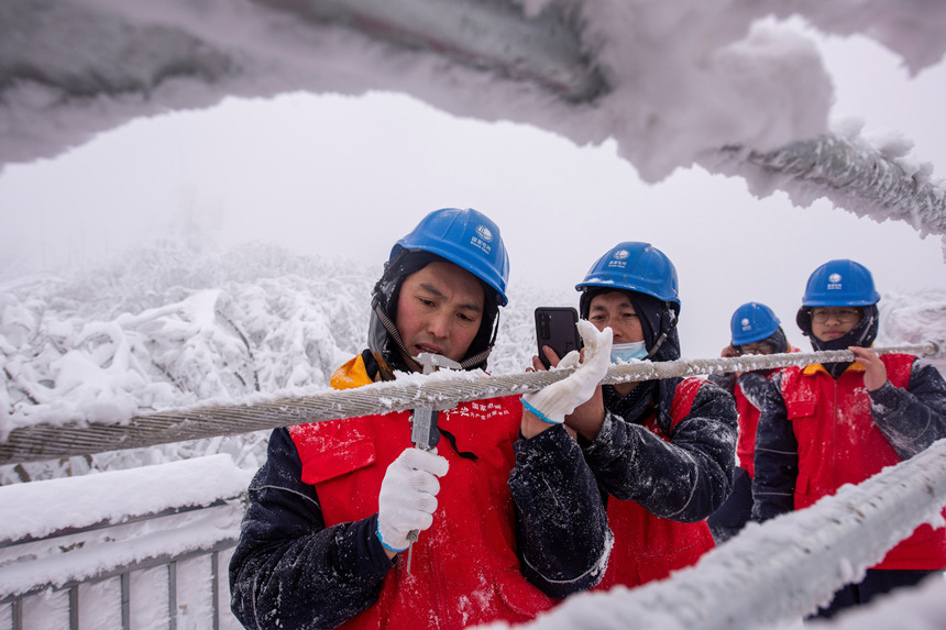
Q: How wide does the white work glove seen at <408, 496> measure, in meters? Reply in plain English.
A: For the white work glove seen at <408, 496>, the width is 0.108 m.
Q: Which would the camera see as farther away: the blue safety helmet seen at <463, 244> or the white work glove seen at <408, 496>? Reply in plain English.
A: Out of the blue safety helmet seen at <463, 244> and the white work glove seen at <408, 496>, the one further from the camera is the blue safety helmet.
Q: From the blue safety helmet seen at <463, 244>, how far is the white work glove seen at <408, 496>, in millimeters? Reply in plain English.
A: The segment joining the blue safety helmet seen at <463, 244> and the white work glove seen at <408, 496> has a length of 627 mm.
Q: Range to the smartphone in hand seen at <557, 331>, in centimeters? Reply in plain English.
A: The camera is separated from the smartphone in hand seen at <557, 331> by 118.6 cm.
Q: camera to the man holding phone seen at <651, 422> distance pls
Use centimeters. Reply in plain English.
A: From the lens, the man holding phone seen at <651, 422> is about 130.7 cm away.
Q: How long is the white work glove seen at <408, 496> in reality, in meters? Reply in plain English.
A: At full length, the white work glove seen at <408, 496> measures close to 0.190 m.
